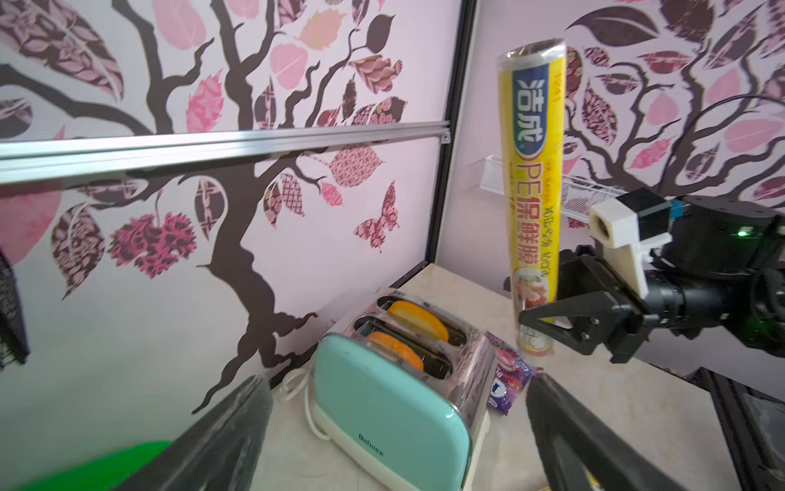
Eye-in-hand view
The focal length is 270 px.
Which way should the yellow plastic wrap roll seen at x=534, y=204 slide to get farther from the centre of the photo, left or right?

Right.

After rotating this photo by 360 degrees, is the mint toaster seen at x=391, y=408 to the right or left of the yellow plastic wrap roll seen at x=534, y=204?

Left.

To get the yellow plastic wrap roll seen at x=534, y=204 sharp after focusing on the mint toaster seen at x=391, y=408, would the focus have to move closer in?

Yes.

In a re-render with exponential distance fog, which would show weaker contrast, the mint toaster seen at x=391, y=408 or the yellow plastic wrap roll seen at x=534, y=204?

The mint toaster.

